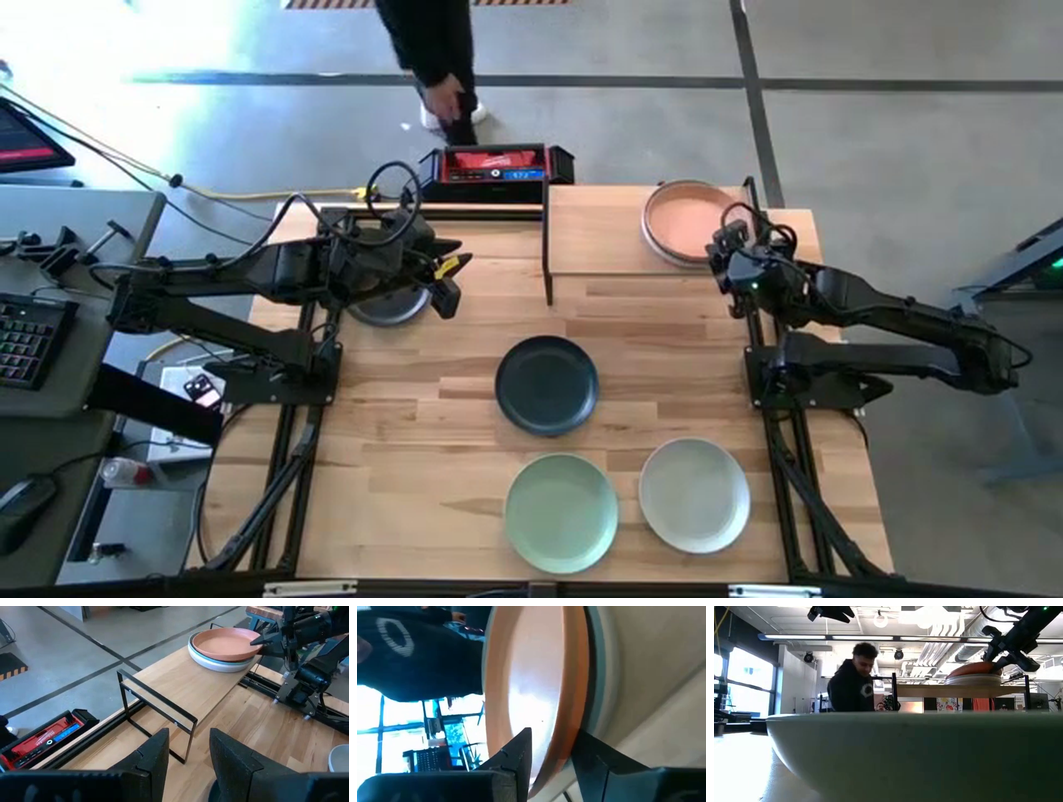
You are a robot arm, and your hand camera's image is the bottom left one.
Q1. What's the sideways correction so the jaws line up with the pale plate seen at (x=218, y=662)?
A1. About 0.094 meters right, I think.

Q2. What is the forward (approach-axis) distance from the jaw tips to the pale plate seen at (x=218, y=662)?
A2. Close to 0.343 meters.

